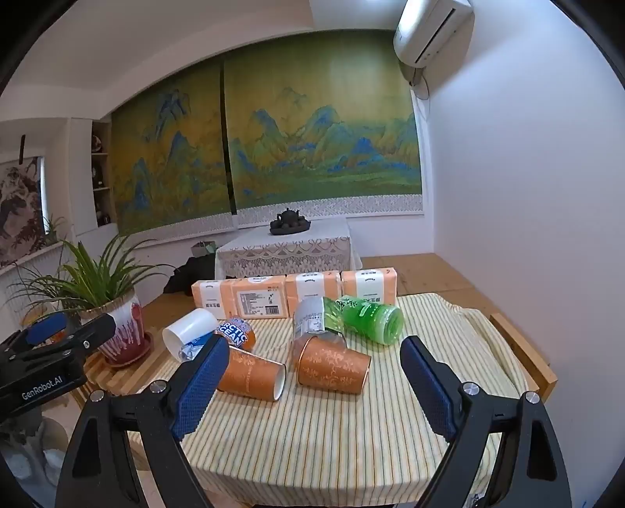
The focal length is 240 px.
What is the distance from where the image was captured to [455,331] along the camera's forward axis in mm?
381

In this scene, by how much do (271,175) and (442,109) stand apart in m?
1.334

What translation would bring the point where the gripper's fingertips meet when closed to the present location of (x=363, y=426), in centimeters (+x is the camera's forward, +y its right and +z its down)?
(11.1, 5.7, 14.9)

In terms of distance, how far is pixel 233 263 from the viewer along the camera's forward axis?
1229 millimetres

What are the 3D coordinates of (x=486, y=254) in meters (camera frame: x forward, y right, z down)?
(1.015, 0.888, -0.084)

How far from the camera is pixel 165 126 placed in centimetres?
157.5

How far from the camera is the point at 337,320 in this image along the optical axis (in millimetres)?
362

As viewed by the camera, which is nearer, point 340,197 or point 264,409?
point 264,409

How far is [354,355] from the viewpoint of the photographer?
292mm

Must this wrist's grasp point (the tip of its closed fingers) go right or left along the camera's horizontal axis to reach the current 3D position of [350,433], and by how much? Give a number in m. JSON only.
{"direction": "right", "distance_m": 0.042}

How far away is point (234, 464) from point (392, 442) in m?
0.180

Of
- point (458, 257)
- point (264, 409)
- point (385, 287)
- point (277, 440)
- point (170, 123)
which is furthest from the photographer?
point (170, 123)

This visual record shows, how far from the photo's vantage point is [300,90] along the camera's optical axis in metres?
1.455

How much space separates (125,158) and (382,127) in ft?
7.969

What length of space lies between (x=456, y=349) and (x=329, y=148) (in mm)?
1644

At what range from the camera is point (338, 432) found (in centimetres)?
23.7

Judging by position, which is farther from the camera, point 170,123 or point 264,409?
point 170,123

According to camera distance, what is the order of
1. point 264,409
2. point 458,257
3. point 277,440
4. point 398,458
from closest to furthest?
point 398,458 → point 277,440 → point 264,409 → point 458,257

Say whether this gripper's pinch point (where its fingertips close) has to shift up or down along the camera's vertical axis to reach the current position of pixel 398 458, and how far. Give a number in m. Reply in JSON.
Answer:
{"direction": "down", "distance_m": 0.164}

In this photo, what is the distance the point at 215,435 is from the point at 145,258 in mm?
2418

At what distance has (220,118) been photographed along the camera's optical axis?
155.0 cm

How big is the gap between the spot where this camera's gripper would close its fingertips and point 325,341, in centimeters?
19.6

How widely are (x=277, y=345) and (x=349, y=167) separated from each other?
1.558 m

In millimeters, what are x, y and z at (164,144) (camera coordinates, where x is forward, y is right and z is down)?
(1637, -1346, -1135)

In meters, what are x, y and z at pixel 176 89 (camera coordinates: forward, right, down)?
(1.446, -1.244, -1.638)

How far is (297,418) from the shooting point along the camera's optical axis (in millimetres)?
263
